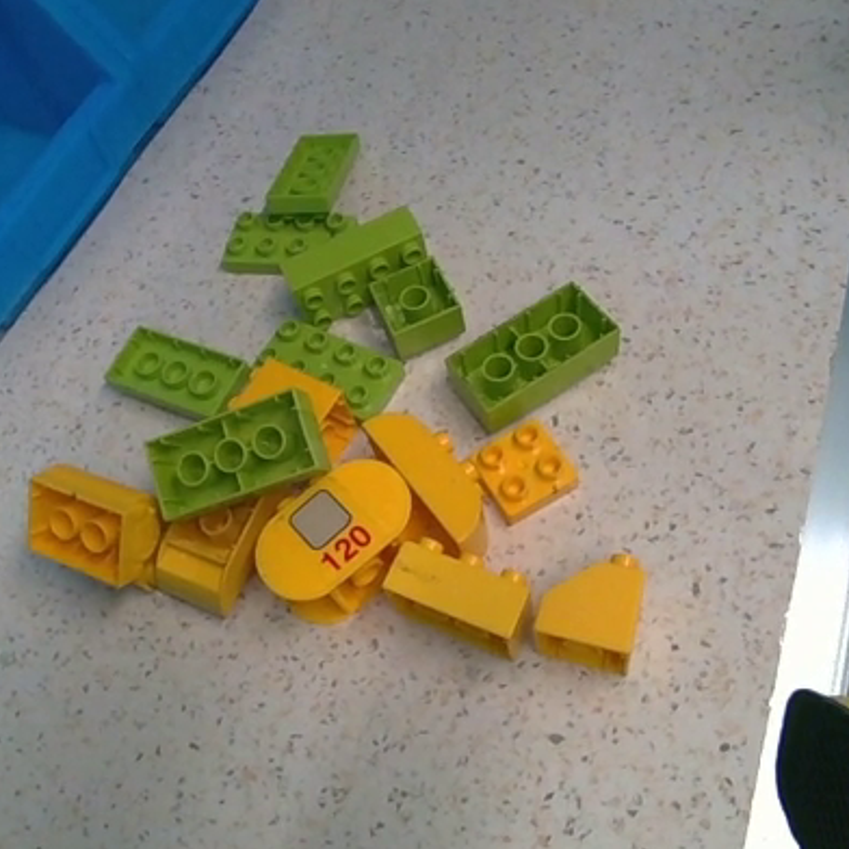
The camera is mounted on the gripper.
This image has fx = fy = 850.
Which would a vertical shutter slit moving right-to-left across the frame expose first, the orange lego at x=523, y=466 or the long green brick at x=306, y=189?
the orange lego
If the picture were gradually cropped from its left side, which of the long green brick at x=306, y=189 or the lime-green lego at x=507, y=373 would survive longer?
the lime-green lego
